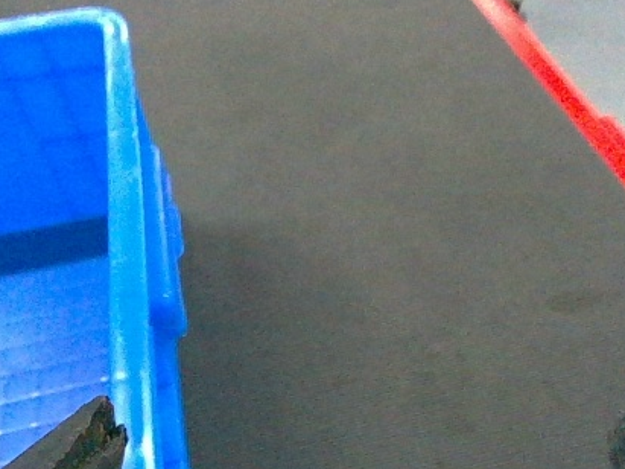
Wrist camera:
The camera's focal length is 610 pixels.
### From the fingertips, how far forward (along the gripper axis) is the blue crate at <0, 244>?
Around 13.3 inches to go.

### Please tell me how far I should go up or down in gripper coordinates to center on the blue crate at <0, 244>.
It's 5.5 inches down in the gripper's frame.

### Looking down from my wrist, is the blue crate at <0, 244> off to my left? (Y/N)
Y

